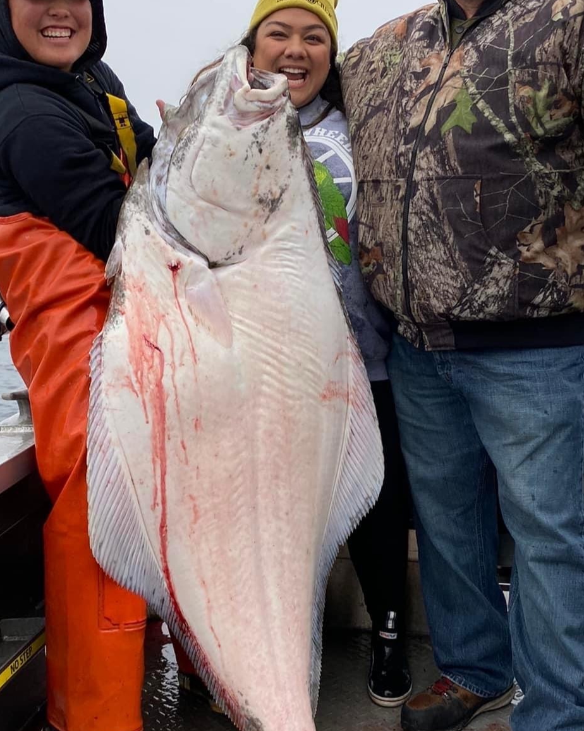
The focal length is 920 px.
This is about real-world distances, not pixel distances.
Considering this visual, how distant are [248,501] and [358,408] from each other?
0.39 m

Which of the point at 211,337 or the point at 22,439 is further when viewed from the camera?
the point at 22,439

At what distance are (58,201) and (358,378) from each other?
2.88 ft

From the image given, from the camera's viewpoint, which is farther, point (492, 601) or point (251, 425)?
point (492, 601)

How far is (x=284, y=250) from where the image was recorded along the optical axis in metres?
2.17

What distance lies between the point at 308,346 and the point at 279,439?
234 mm

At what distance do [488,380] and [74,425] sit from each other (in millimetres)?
1092

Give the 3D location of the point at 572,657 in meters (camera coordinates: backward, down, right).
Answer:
(-2.45, 0.78, 0.75)

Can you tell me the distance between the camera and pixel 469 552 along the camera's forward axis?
2.80 m

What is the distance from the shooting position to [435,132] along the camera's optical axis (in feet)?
7.92

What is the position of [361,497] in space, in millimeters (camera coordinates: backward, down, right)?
(-2412, 345, 183)

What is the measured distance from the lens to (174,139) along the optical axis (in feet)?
6.96

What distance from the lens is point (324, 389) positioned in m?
2.25

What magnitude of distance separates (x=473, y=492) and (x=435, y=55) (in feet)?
4.15

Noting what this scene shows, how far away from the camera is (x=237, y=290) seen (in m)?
2.14

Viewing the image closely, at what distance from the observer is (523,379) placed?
2420 mm

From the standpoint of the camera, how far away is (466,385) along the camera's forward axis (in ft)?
8.25

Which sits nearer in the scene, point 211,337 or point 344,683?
point 211,337

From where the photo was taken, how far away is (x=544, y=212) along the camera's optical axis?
2.33 meters

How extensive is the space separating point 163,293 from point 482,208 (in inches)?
33.8

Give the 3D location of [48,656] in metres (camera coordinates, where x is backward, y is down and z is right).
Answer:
(-2.47, 0.78, -0.66)
